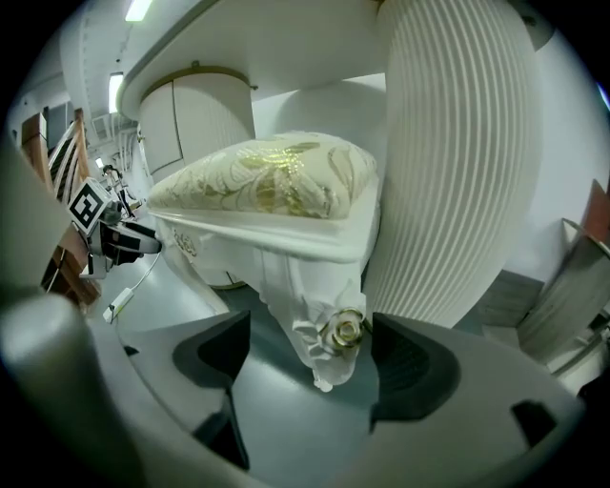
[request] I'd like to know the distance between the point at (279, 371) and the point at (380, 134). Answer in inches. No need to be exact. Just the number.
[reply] 33
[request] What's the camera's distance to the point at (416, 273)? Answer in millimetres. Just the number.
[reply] 201
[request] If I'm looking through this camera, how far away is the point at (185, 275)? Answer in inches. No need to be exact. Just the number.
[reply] 11
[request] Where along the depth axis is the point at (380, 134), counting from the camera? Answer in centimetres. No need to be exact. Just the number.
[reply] 43
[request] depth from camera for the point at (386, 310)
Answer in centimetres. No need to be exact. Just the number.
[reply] 28
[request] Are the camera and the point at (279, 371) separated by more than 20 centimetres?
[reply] yes
